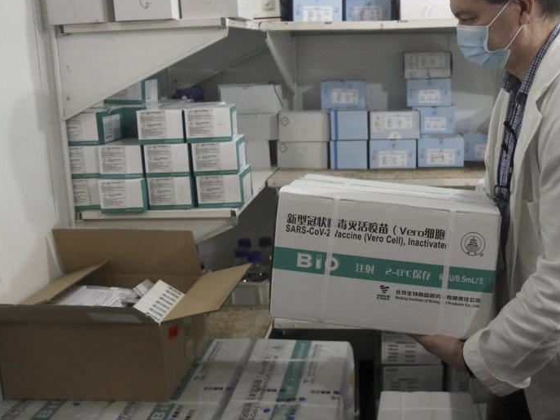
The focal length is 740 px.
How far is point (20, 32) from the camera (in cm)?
169.2
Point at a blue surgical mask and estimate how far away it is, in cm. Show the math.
Position in the image: (480, 44)
Opposite edges: (457, 33), (509, 55)
Apparent size = √((509 − 457)² + (55 − 33)²) = 56 px
Real size ≈ 11.9 cm
Distance from the camera = focal length × real size / apparent size = 740 × 11.9 / 56 = 157.2 cm
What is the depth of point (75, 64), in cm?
184.0
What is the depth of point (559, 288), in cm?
130.4
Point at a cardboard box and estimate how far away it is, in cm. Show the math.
Position in the image: (382, 260)
Opposite edges: (275, 249), (493, 270)
Apparent size = √((493 − 275)² + (270 − 249)²) = 219 px
Real size ≈ 42.8 cm
Distance from the camera = focal length × real size / apparent size = 740 × 42.8 / 219 = 144.6 cm
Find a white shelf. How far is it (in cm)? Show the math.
Position in the image: (179, 218)
Opposite edges: (78, 226), (265, 185)
Apparent size = √((265 − 78)² + (226 − 185)²) = 191 px
Real size ≈ 50.2 cm
Distance from the camera = focal length × real size / apparent size = 740 × 50.2 / 191 = 194.5 cm
